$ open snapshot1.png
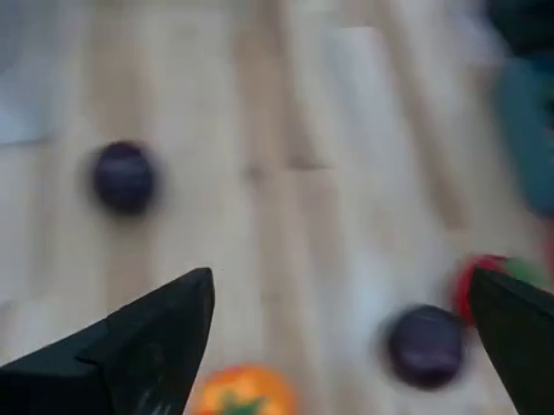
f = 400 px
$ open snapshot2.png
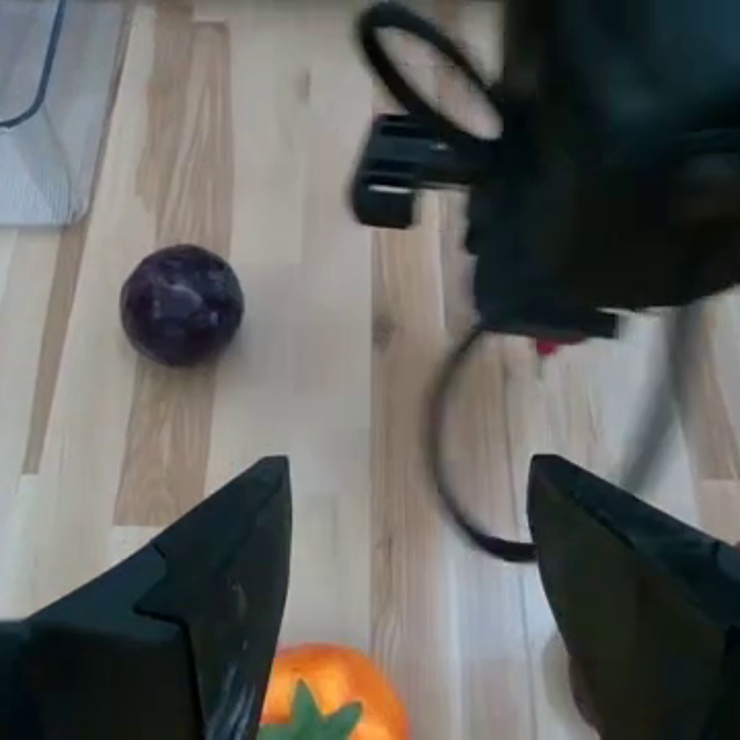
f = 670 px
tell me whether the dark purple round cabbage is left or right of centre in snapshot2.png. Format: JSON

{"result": "left"}

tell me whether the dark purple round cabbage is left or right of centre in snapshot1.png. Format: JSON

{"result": "right"}

